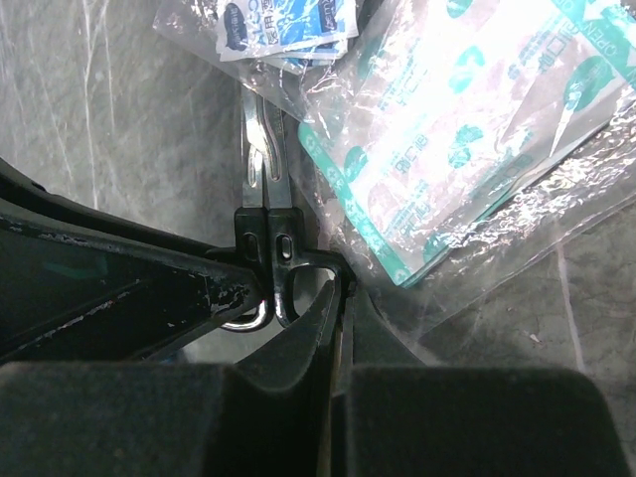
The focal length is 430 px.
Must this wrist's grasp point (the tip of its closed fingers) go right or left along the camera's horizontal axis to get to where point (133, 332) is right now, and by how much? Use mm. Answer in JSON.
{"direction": "left", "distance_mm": 68}

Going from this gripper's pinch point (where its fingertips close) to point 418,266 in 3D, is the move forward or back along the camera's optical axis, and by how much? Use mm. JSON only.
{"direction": "back", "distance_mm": 20}

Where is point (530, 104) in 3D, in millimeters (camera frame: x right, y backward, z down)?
(52, -100, -33)

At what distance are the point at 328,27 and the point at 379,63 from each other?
18 millimetres

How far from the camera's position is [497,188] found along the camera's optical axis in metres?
0.109

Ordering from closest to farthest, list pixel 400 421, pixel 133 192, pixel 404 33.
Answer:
pixel 400 421 → pixel 404 33 → pixel 133 192

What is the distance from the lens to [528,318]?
11.4 centimetres

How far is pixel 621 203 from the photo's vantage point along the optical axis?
0.094m

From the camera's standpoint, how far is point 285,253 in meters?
0.158

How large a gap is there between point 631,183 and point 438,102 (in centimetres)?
5.2

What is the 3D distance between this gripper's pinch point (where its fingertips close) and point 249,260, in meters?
0.039

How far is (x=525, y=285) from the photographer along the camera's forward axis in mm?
113

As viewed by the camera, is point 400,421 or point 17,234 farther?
point 17,234

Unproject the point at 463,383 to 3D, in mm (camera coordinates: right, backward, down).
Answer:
(11, -31, 11)

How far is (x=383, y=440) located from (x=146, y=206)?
23.3cm

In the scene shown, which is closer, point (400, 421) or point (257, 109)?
point (400, 421)

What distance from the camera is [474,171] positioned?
112mm

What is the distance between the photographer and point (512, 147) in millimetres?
105

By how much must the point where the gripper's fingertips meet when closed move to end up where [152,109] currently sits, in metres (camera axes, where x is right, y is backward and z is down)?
(-0.090, -0.069, -0.080)

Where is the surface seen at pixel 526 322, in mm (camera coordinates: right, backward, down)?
(58, -115, 23)

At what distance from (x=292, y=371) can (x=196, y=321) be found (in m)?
0.082

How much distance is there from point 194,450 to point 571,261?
104 millimetres

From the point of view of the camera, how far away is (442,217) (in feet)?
0.394

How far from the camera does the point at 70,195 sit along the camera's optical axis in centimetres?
30.5

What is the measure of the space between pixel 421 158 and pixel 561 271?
1.91 inches

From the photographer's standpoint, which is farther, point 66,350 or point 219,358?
point 219,358

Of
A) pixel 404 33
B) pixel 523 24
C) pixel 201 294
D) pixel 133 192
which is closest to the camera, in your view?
pixel 523 24
